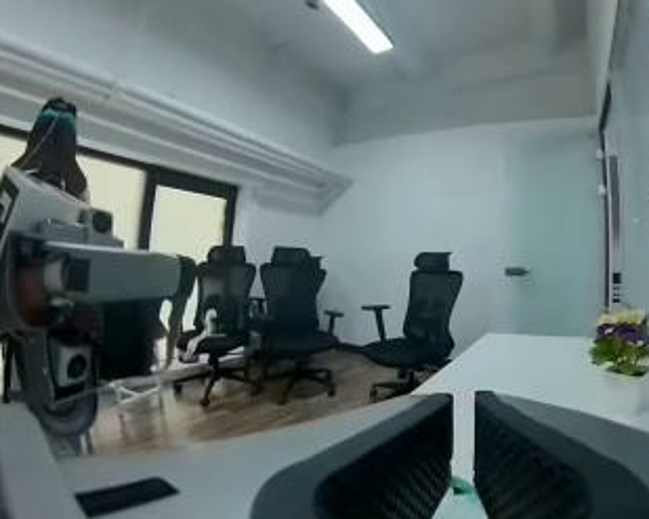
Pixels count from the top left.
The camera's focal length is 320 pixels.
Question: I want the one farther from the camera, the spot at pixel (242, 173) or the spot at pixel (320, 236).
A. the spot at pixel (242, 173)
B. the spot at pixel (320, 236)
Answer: B

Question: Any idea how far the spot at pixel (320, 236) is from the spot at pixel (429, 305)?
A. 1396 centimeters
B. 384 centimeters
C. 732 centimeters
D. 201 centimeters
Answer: D

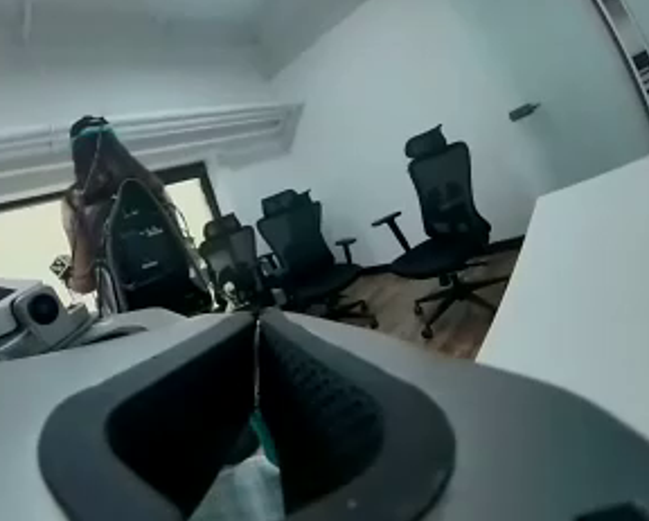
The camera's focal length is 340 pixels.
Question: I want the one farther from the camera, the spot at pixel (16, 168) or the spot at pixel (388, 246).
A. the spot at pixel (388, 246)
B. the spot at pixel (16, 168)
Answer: A

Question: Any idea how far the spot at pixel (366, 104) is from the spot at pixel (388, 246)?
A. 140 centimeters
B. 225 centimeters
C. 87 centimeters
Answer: A

